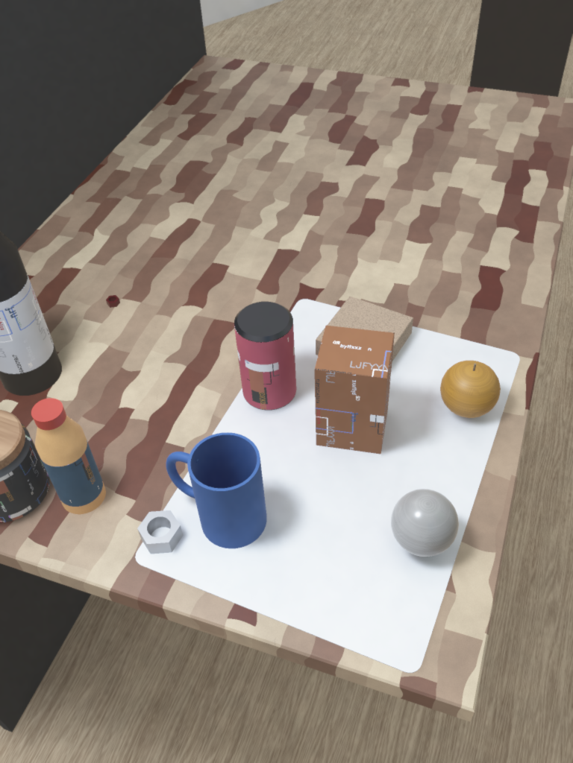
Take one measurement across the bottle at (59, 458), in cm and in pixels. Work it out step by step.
Actual size ≈ 4.8 cm
Edge pixels: (44, 466), (88, 445)
Apparent size = √((88 − 44)² + (466 − 445)²) = 49 px
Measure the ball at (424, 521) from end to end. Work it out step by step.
Actual size ≈ 6.4 cm
Edge pixels: (424, 489), (424, 556)
Apparent size = 556 − 489 = 67 px
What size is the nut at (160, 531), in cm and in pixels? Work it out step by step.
Actual size ≈ 4.7 cm
Edge pixels: (148, 512), (172, 550)
Apparent size = √((172 − 148)² + (550 − 512)²) = 45 px
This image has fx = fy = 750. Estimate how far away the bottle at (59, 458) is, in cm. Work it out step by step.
Depth = focal length × actual size ÷ apparent size = 750 × 4.8 ÷ 49 = 73.5 cm
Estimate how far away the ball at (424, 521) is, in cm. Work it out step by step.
Depth = focal length × actual size ÷ apparent size = 750 × 6.4 ÷ 67 = 71.6 cm
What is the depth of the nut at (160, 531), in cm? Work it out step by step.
Depth = focal length × actual size ÷ apparent size = 750 × 4.7 ÷ 45 = 78.3 cm
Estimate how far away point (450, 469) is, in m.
0.826
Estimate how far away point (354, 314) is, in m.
0.963
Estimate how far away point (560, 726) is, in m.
1.416
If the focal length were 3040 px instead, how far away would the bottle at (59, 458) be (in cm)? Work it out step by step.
Depth = focal length × actual size ÷ apparent size = 3040 × 4.8 ÷ 49 = 297.8 cm
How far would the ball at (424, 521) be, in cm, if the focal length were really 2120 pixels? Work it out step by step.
Depth = focal length × actual size ÷ apparent size = 2120 × 6.4 ÷ 67 = 202.5 cm
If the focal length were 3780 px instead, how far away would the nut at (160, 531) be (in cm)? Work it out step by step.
Depth = focal length × actual size ÷ apparent size = 3780 × 4.7 ÷ 45 = 394.8 cm
